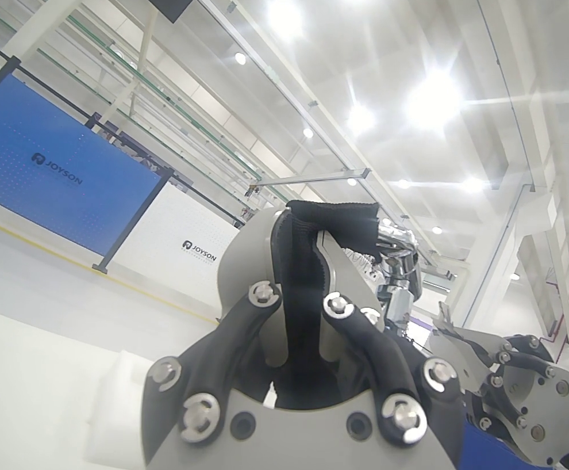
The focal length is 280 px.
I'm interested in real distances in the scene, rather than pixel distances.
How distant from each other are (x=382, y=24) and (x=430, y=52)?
2.353 ft

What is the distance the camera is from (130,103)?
19.742ft

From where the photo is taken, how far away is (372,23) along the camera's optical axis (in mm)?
3367

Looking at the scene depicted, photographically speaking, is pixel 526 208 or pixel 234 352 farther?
pixel 526 208

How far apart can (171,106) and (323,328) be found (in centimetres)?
713.6

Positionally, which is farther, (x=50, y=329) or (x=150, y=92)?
(x=150, y=92)

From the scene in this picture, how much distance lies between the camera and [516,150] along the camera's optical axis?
372.5cm

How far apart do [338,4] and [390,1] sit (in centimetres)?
67.2

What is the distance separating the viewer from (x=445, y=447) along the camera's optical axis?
0.057m

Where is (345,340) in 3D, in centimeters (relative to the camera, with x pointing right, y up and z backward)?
(1.9, -3.3, -8.5)

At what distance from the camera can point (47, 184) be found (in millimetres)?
2431

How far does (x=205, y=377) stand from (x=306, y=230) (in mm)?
77

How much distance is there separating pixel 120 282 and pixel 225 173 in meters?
4.767

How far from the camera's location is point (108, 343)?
69.18 inches

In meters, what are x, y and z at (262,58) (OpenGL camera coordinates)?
(-0.334, 2.699, -4.194)

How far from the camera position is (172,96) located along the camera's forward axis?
607.3cm

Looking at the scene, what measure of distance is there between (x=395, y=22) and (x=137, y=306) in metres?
4.308

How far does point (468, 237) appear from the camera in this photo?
5.518 metres

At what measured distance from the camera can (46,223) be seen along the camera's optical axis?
250.4cm

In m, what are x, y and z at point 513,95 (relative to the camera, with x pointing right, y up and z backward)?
(2.803, 1.720, -3.040)

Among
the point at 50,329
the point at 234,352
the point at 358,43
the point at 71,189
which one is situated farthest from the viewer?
the point at 358,43

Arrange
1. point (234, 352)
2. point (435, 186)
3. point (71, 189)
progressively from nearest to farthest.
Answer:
1. point (234, 352)
2. point (71, 189)
3. point (435, 186)

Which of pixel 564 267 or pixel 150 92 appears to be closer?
pixel 564 267
